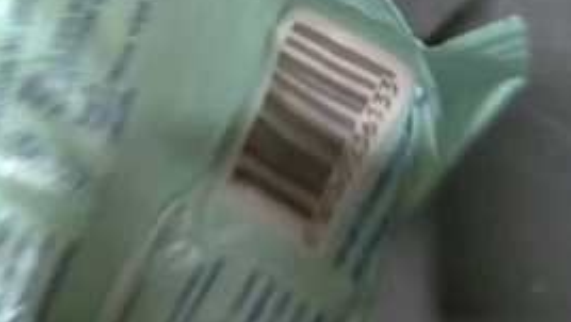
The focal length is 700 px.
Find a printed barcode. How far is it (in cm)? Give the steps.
Pixel: (333, 105)
Edge pixels: (262, 194), (361, 39)
Size in the image = sqrt((361 - 262)^2 + (194 - 39)^2) = 184 px
Real size: about 2.2 cm
Distance = focal length * real size / size in the image = 700 * 2.2 / 184 = 8.4 cm
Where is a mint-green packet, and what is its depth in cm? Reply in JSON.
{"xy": [162, 116], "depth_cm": 8.3}
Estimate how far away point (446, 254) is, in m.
0.104
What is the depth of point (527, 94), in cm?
9.6
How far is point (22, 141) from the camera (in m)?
0.086
